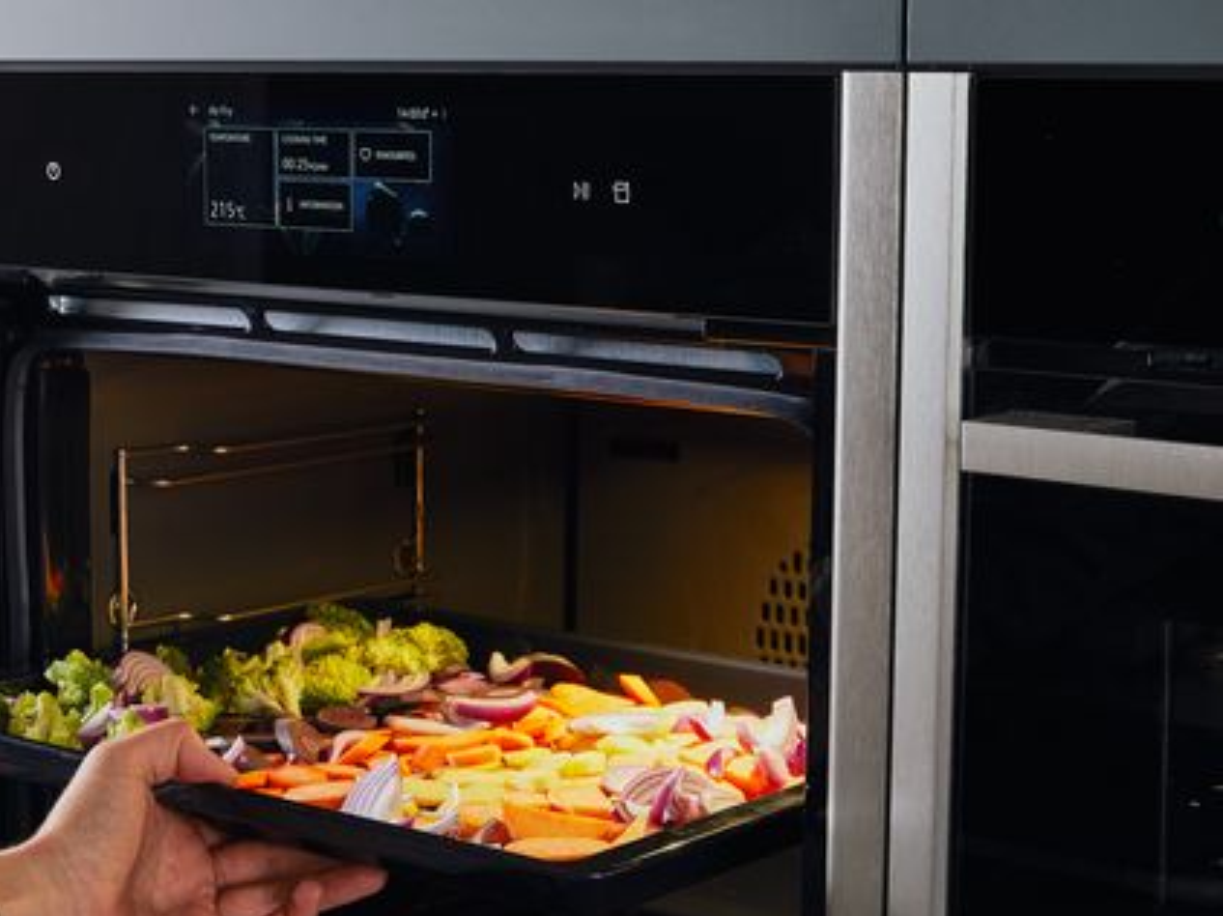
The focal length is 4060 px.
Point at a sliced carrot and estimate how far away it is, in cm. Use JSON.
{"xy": [554, 824], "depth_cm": 212.3}
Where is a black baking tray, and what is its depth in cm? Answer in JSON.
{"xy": [412, 847], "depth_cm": 205.3}
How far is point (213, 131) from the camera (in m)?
2.21
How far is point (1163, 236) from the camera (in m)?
1.85
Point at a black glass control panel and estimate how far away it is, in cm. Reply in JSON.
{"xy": [392, 184], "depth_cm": 212.7}
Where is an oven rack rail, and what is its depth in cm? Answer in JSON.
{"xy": [265, 465], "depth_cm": 249.1}
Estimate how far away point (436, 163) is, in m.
2.11
